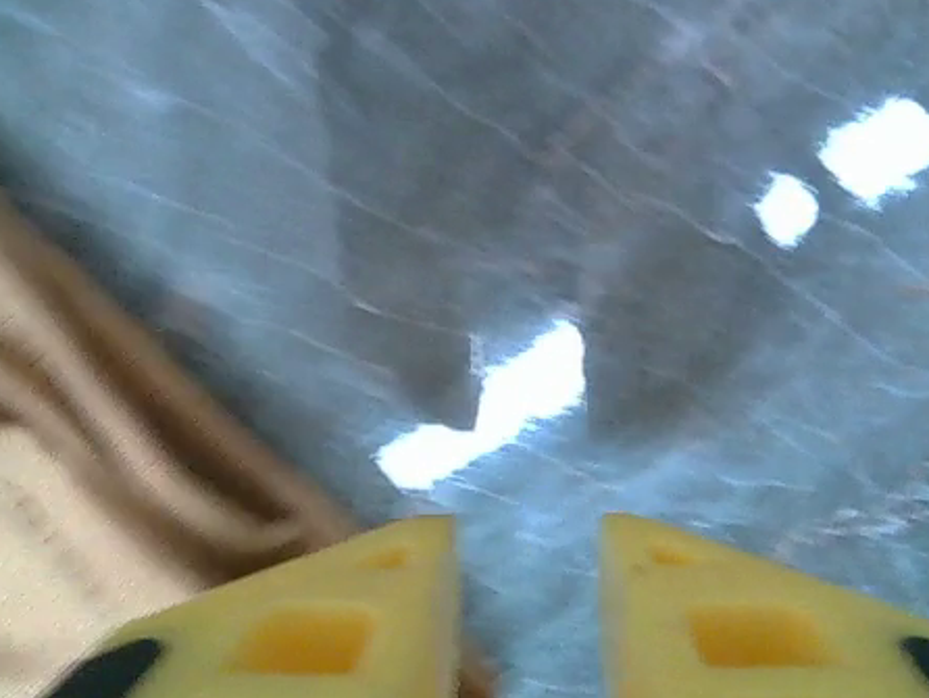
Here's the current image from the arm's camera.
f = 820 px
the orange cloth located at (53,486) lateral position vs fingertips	6 centimeters left
